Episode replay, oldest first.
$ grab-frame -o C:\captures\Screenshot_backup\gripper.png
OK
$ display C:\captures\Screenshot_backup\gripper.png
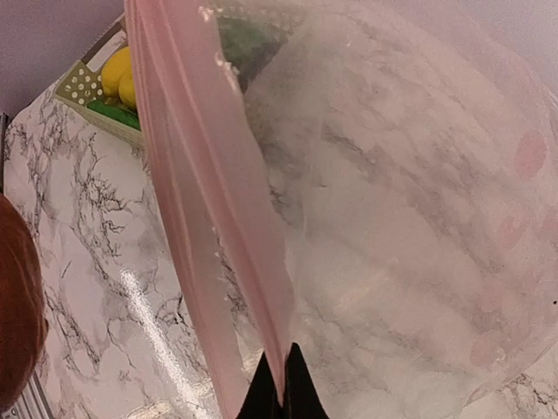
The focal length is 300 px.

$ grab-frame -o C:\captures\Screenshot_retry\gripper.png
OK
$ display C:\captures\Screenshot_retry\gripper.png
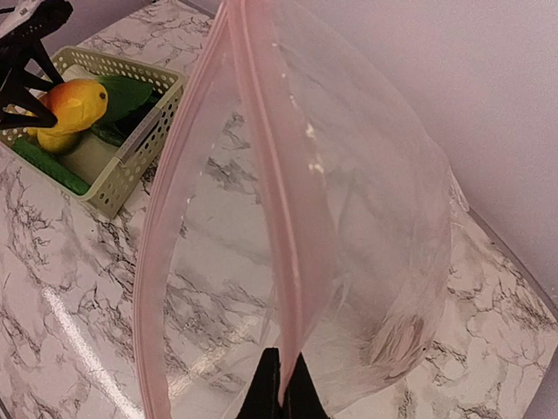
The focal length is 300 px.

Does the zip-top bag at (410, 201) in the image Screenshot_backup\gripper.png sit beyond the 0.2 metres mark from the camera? Yes
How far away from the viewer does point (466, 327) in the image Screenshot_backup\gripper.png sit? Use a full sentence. The distance from the camera to point (466, 327) in the image Screenshot_backup\gripper.png comes out to 0.217 metres.
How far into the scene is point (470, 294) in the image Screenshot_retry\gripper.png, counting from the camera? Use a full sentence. Point (470, 294) in the image Screenshot_retry\gripper.png is at a depth of 0.345 metres.
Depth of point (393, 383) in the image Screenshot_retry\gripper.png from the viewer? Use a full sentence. Measured from the camera, point (393, 383) in the image Screenshot_retry\gripper.png is 0.302 metres away.
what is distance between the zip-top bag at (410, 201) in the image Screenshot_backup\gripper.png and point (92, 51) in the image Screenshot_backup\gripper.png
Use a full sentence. Between the zip-top bag at (410, 201) in the image Screenshot_backup\gripper.png and point (92, 51) in the image Screenshot_backup\gripper.png, the distance is 0.444 metres.
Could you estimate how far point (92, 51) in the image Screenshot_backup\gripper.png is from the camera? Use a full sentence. The range from the camera to point (92, 51) in the image Screenshot_backup\gripper.png is 0.331 metres.
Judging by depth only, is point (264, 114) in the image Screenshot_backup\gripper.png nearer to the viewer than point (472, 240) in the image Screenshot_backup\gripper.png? No
